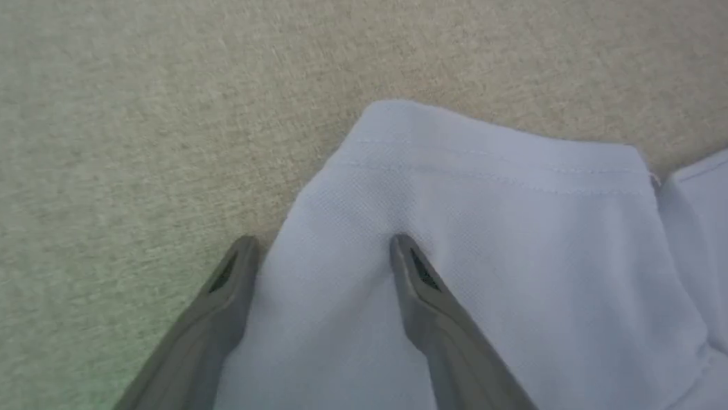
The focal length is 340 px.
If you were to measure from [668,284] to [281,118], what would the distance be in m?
0.145

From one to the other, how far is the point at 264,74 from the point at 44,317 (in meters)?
0.093

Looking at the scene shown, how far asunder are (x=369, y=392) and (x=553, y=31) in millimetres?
152

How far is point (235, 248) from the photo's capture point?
9.0 centimetres

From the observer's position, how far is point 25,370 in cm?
7.5

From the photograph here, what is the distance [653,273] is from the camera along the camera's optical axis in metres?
0.122

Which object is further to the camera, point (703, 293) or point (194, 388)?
point (703, 293)

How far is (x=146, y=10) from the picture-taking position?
11.0 centimetres

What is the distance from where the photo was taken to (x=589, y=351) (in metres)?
0.112

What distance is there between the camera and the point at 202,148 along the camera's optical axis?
0.099 meters

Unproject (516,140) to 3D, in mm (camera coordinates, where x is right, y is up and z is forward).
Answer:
(54, 23, 125)

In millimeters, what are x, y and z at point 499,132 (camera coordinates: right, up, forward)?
(47, 25, 124)

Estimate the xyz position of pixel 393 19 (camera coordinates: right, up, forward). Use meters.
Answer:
(0.011, 0.068, 0.128)

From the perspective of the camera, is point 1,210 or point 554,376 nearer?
point 1,210

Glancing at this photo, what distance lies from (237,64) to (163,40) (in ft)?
0.085

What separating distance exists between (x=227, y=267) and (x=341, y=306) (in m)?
0.035

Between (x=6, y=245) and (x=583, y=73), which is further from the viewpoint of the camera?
(x=583, y=73)

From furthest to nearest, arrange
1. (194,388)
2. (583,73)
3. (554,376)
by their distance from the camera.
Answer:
(583,73), (554,376), (194,388)

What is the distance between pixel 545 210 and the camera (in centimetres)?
12.1

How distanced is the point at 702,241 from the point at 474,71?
10.8cm

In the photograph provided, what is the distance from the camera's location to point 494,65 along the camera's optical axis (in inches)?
5.15

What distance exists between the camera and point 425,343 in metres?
0.079

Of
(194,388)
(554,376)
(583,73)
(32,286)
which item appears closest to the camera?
(194,388)
